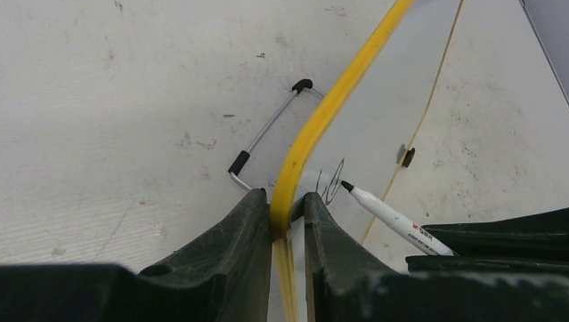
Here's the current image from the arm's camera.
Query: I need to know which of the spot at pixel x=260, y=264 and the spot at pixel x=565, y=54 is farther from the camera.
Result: The spot at pixel x=565, y=54 is more distant.
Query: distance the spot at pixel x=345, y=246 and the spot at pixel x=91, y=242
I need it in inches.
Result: 11.3 in
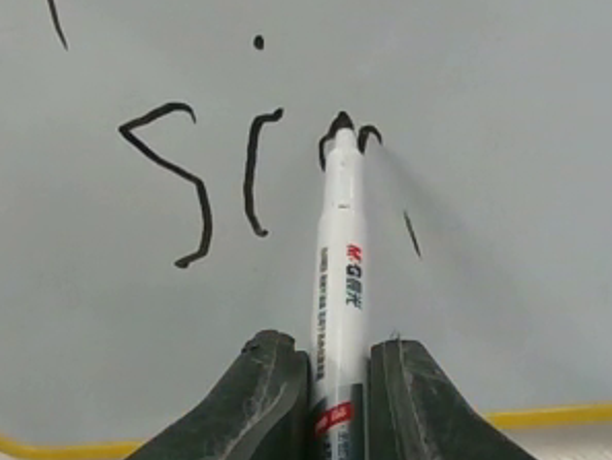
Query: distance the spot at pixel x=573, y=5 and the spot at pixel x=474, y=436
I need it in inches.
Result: 4.7 in
